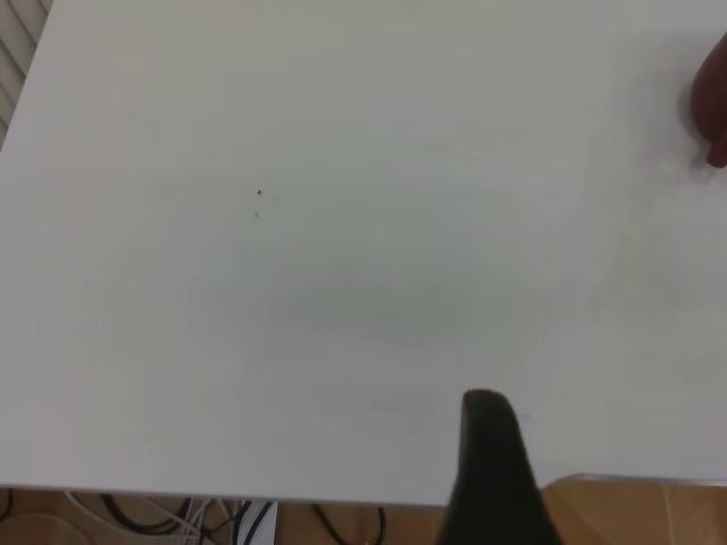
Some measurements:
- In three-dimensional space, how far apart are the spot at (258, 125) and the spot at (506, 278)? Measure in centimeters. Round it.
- 25 centimeters
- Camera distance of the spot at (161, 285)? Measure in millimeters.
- 528 millimeters
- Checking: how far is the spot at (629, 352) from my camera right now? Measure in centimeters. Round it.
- 50 centimeters
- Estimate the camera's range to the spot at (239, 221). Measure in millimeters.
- 550 millimeters
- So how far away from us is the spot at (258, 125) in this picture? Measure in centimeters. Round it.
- 59 centimeters
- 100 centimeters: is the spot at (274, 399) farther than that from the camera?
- No
